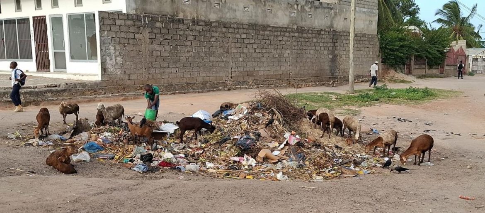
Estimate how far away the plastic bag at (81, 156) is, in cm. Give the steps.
Edge pixels: (70, 157), (90, 156)
Physical span: about 30.5 cm
Span in the image = sqrt((90 - 70)^2 + (157 - 156)^2) = 20 px
Focal length: about 390 px
Depth = focal length * physical span / span in the image = 390 * 30.5 / 20 = 594.8 cm
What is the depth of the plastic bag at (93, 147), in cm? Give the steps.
Edge pixels: (82, 147), (103, 147)
Physical span: about 36.2 cm
Span in the image = 103 - 82 = 21 px
Depth = focal length * physical span / span in the image = 390 * 36.2 / 21 = 672.3 cm
